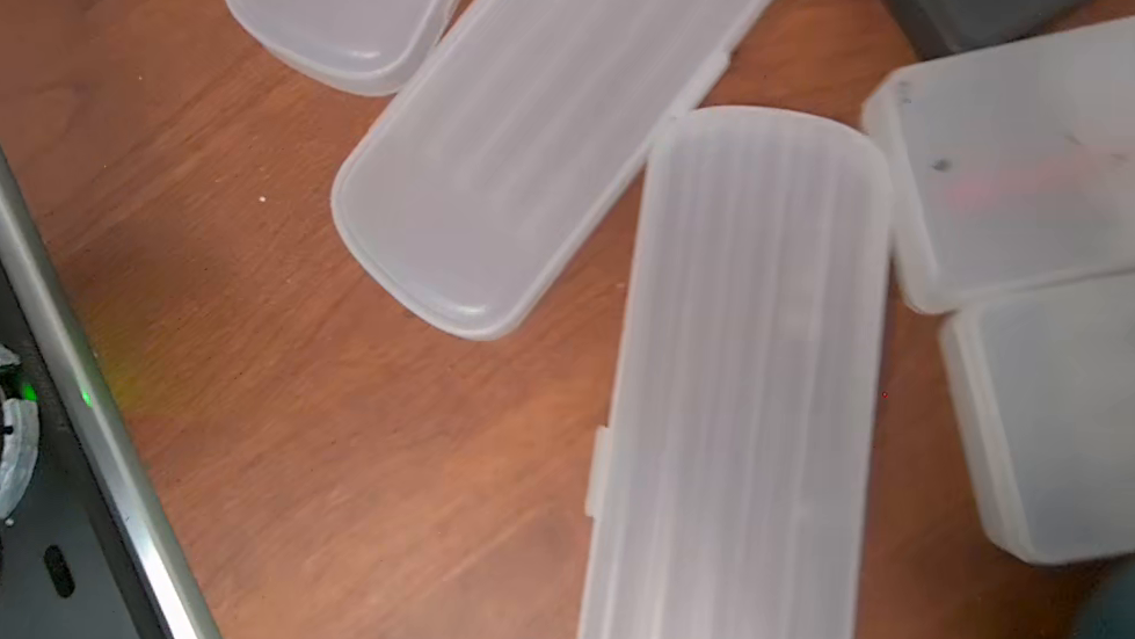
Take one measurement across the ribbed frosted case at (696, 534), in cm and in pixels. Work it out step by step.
Physical size: about 7.8 cm
Edge pixels: (594, 523), (861, 553)
Size in the image = sqrt((861 - 594)^2 + (553 - 523)^2) = 269 px
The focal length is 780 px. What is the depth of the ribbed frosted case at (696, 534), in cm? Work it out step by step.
Depth = focal length * physical size / size in the image = 780 * 7.8 / 269 = 22.6 cm
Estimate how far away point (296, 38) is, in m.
0.269
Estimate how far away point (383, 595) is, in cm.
24.4
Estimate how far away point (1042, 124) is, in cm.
23.2
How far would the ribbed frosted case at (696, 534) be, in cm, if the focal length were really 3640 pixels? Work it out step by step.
Depth = focal length * physical size / size in the image = 3640 * 7.8 / 269 = 105.5 cm
